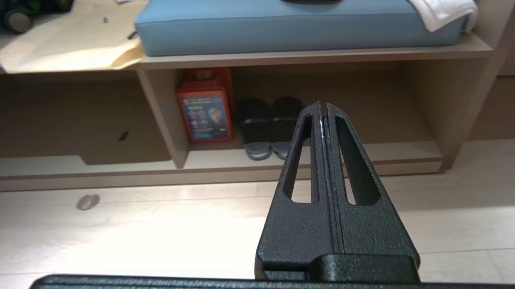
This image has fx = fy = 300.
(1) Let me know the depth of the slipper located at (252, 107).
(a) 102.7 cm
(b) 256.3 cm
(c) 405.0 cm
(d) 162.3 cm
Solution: (a) 102.7 cm
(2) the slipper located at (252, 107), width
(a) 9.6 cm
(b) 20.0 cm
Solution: (a) 9.6 cm
